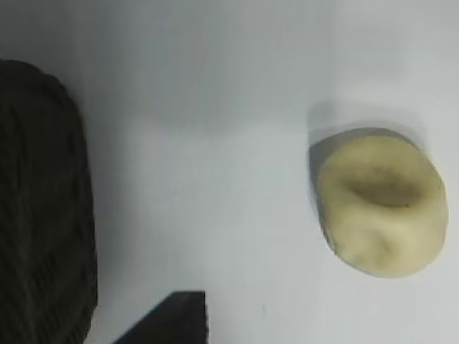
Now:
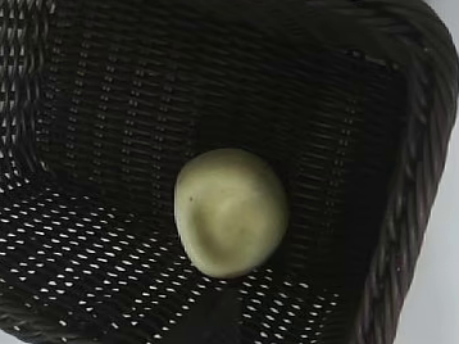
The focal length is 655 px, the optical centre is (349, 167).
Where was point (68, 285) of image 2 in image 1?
out of view
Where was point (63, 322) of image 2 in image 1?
out of view
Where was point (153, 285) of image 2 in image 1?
out of view
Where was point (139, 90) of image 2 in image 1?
out of view
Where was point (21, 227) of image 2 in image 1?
out of view
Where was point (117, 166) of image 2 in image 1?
out of view
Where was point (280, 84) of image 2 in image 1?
out of view
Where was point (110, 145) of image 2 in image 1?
out of view
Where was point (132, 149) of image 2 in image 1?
out of view
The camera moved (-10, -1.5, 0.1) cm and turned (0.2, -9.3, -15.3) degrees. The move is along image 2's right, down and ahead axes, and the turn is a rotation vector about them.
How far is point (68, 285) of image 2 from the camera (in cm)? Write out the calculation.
Same point in image 1: out of view, so can't triangulate
Depth ≈ 32.2 cm
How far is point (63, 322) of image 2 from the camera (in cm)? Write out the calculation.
Same point in image 1: out of view, so can't triangulate
Depth ≈ 30.3 cm
